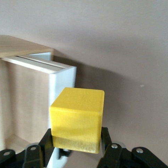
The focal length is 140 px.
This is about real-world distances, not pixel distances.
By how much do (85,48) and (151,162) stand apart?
364 millimetres

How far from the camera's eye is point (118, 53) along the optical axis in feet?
1.216

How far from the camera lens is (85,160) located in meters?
0.543

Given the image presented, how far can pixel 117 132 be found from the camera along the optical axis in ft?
1.437

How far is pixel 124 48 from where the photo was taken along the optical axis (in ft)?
1.182

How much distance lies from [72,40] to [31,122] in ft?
0.934

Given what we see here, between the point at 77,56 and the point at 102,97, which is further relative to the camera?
the point at 77,56

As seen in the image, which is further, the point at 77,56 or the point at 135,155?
the point at 77,56

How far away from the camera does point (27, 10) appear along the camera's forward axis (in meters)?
0.483

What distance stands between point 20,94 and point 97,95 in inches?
12.73

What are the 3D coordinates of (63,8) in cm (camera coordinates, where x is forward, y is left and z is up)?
(41.5, 6.4, 23.3)

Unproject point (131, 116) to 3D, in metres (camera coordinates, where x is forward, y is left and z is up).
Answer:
(0.400, -0.142, -0.097)

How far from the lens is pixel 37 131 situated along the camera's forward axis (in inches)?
16.28

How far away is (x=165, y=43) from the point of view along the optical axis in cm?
31.2

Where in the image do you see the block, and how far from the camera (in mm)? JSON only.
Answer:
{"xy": [77, 119], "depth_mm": 128}

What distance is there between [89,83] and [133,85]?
5.36 inches

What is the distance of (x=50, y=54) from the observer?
459 mm

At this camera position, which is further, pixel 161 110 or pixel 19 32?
pixel 19 32
